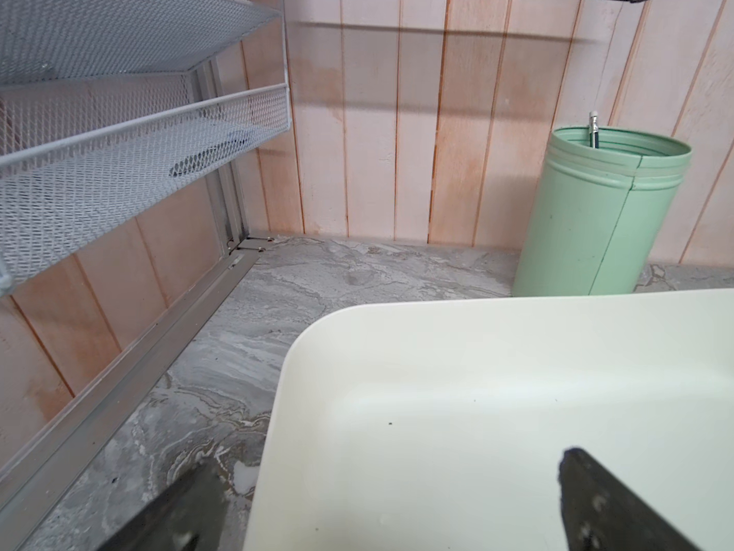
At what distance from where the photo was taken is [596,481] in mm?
76

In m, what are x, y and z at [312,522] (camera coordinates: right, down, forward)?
(-0.029, 0.128, 0.197)

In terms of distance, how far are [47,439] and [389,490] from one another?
23.7 centimetres

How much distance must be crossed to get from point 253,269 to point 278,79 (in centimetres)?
22.4

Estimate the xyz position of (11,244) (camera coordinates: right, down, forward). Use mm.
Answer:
(-145, -12, 153)

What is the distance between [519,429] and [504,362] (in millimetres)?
42

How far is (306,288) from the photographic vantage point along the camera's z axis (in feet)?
1.259

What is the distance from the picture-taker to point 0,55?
21.0 centimetres

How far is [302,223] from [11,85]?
312 millimetres

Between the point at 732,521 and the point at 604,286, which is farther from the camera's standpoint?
the point at 604,286

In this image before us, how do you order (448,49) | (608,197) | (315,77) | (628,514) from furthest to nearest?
1. (315,77)
2. (448,49)
3. (608,197)
4. (628,514)

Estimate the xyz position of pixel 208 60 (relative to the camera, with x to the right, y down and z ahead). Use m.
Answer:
(-0.172, -0.221, 0.390)

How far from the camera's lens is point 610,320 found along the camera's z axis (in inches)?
9.00

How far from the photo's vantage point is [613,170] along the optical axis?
0.234 m

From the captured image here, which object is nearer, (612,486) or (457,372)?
(612,486)

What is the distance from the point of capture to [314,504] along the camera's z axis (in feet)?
0.671

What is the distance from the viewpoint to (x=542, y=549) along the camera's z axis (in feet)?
0.579

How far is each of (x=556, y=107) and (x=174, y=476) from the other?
1.567ft

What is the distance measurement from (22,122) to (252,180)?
0.255 meters

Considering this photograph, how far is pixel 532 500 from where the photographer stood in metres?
0.195

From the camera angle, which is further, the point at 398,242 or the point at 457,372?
the point at 398,242

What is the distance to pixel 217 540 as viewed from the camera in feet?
0.308

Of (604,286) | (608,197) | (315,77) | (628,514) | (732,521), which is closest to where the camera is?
(628,514)
